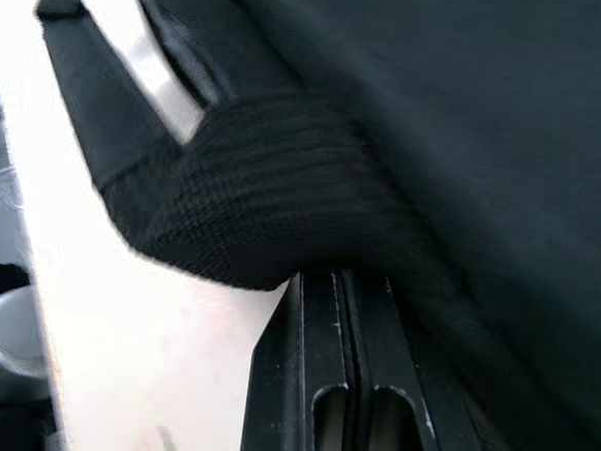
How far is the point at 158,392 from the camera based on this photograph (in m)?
0.127

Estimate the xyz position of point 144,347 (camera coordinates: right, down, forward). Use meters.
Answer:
(-0.052, 0.041, 0.135)

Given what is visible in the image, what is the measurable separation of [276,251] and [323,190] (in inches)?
0.54

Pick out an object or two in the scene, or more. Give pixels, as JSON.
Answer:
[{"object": "laptop", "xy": [151, 62]}]

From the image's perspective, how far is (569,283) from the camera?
83 millimetres

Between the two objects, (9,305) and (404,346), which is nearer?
(404,346)

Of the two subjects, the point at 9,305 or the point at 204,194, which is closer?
the point at 204,194

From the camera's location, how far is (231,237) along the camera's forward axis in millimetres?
71

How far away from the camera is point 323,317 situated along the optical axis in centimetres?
6.7

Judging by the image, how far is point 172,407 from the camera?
12.5 cm

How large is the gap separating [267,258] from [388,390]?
0.030 meters

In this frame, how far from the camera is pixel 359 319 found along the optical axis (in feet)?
0.220

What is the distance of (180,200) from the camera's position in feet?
0.227

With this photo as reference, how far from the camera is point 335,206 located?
0.228ft

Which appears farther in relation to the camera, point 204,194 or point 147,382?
point 147,382

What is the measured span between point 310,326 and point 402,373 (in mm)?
16

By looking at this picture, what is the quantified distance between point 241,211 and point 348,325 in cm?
2.6

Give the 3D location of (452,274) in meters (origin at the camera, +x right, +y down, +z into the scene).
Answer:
(0.028, 0.009, 0.076)
